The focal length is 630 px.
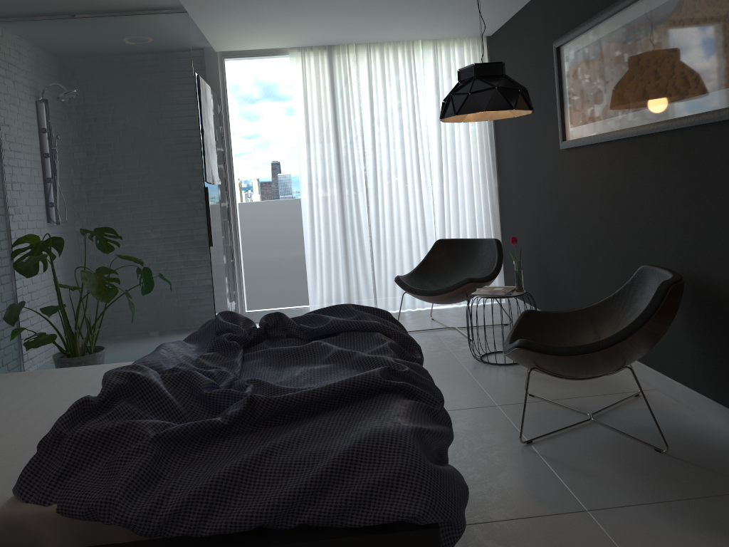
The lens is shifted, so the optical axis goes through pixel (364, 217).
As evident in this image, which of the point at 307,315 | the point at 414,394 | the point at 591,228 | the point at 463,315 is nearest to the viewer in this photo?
the point at 414,394

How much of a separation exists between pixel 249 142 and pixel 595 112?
3210 mm

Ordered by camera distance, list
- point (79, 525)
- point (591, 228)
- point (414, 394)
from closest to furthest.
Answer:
point (79, 525)
point (414, 394)
point (591, 228)

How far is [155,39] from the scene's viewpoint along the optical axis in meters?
4.52

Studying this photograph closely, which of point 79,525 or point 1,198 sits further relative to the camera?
point 1,198

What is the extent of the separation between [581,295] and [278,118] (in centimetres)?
314

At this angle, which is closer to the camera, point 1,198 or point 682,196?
point 682,196

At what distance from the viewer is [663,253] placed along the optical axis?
3.15m

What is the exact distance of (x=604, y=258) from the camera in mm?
3806

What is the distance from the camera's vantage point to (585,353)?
8.52ft

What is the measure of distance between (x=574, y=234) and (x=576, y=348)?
174 cm

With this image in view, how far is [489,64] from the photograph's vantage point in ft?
12.7

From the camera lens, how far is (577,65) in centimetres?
395

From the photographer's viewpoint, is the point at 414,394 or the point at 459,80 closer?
the point at 414,394

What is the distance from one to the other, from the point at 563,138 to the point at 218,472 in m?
3.35

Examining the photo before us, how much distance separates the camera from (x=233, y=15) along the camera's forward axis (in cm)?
452

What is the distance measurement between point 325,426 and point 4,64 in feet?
13.1

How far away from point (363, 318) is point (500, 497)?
883mm

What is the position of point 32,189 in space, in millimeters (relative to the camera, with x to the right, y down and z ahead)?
(-2373, -202, 4494)

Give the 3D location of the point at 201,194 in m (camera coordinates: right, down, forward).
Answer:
(-1.19, -0.17, 4.59)

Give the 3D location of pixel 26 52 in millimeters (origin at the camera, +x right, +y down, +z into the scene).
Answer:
(-2393, -1169, 4456)

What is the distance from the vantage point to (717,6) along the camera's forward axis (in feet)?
8.45

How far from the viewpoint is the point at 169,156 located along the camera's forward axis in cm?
456
